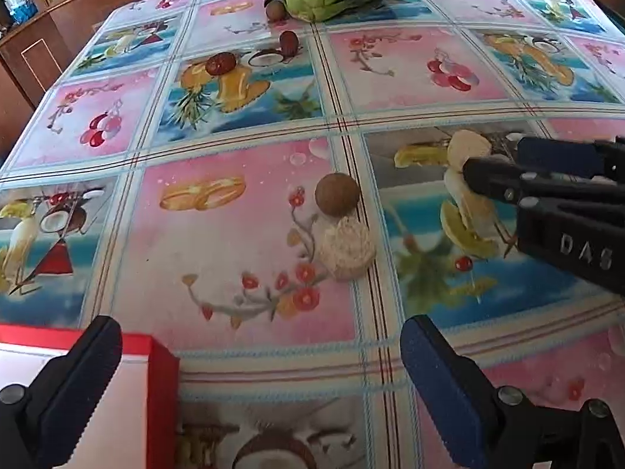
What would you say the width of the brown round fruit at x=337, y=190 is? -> 2.2 centimeters.
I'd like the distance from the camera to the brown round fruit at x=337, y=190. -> 17.3 centimeters.
